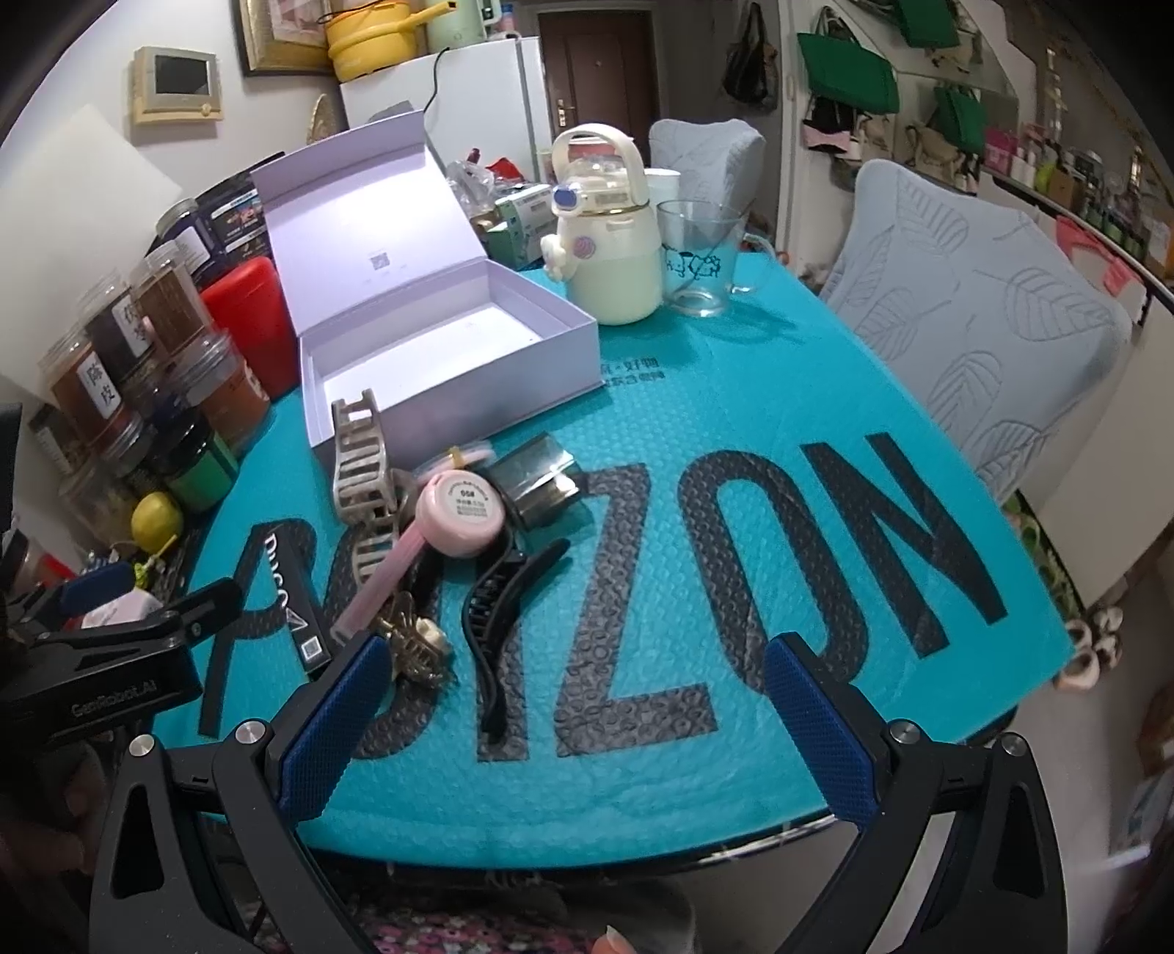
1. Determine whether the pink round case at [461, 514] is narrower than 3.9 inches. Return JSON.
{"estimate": true}
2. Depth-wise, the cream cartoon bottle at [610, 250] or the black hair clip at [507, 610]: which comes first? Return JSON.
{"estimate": "black hair clip"}
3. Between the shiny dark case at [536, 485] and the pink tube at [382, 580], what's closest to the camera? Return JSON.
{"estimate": "pink tube"}
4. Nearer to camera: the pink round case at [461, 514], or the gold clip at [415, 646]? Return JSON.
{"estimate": "gold clip"}
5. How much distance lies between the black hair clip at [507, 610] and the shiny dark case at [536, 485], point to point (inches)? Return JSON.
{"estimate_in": 2.7}
